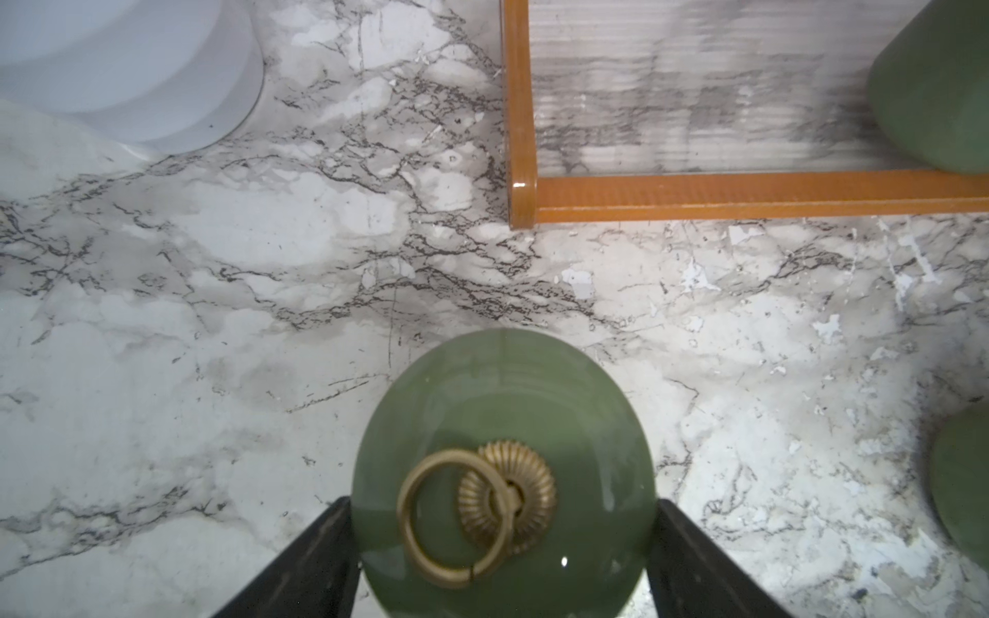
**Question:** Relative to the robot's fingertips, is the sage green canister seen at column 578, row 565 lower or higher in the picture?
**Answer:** In the picture, the sage green canister seen at column 578, row 565 appears lower than the robot's fingertips.

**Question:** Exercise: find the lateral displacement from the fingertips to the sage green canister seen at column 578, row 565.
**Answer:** 1.6 centimetres to the right, more or less.

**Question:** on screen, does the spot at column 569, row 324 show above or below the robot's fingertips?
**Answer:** The spot at column 569, row 324 appears above the robot's fingertips in the image.

